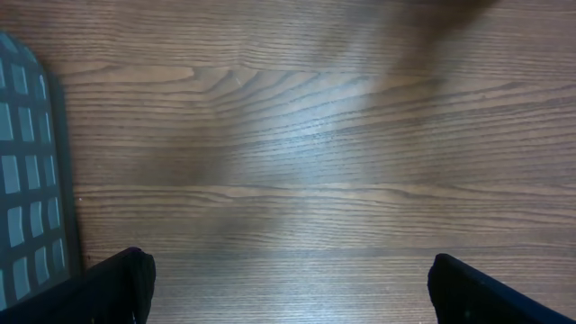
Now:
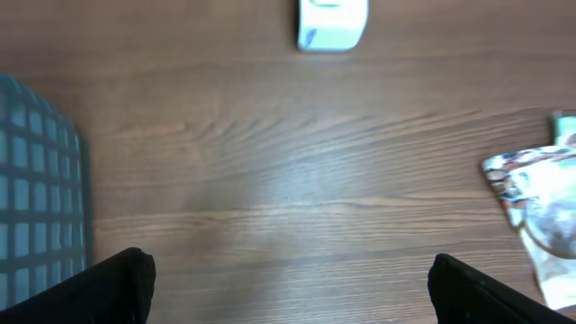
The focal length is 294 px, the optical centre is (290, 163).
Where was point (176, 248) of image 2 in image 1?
[180, 228]
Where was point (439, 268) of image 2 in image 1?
on the gripper
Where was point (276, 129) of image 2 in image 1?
[314, 86]
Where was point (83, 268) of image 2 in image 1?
[62, 254]
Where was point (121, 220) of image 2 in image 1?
[110, 189]
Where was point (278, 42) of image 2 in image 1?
out of view
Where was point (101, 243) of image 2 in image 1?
[86, 216]
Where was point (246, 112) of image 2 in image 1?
[275, 59]
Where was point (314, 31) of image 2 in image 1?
out of view
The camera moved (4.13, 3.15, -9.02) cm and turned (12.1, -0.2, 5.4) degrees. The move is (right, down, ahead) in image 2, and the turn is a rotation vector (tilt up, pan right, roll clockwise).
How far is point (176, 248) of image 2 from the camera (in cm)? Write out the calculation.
In image 1: (180, 228)
Lens distortion: small
With the camera's turn undone = (180, 228) rotated by (-12.1, 0.2, -5.4) degrees = (183, 308)
Parallax in y = 308 − 248 = 60 px
Pixels from centre = 308 − 163 = 145 px
Depth = (focal length × move down − pixels from centre × move ahead) / parallax = (294 × 3.15 − 145 × (-9.02)) / 60 = (926.1 − (-1307.9)) / 60 = 2234 / 60 = 37.2 cm
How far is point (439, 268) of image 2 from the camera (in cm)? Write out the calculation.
In image 1: it moves with the camera, so can't triangulate
Depth ≈ 9.1 cm
